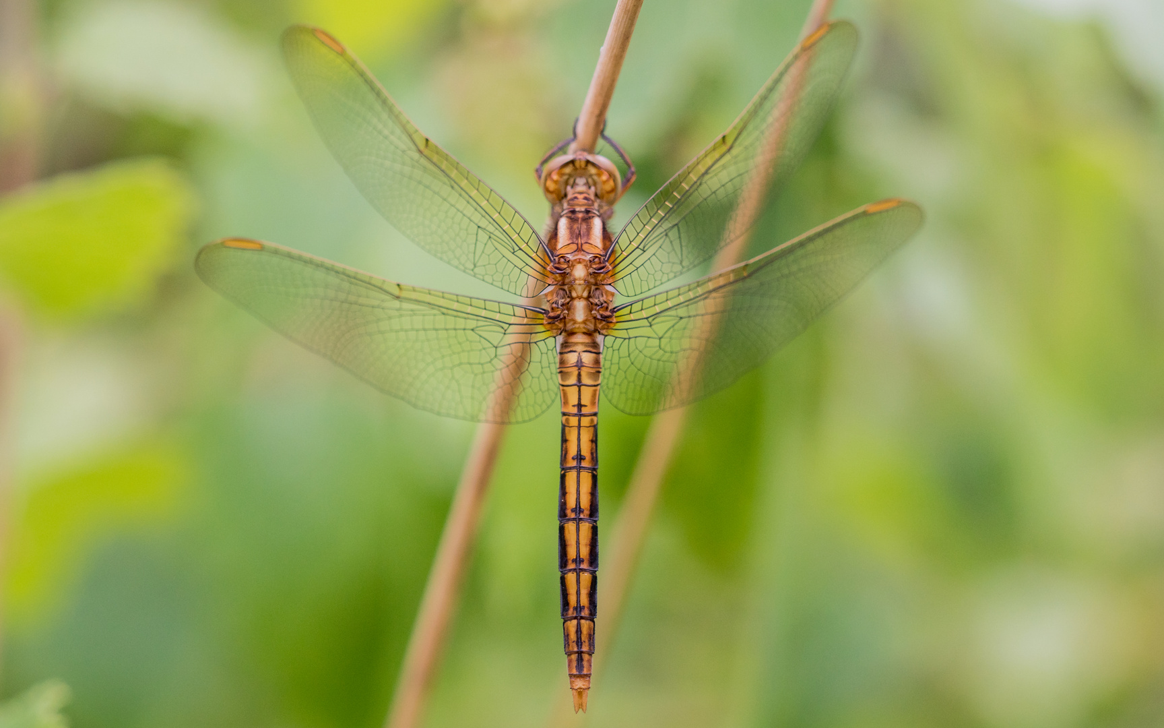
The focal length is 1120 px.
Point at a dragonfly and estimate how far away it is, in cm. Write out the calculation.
Position in the image: (562, 278)
Edges: (207, 283), (917, 225)
Size in the image = √((917 - 207)² + (283 - 225)²) = 712 px
Physical size ≈ 5.4 cm
Depth = focal length × physical size / size in the image = 1120 × 5.4 / 712 = 8.5 cm
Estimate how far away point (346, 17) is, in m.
0.117
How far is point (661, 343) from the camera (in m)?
0.089
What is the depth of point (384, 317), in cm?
8.6
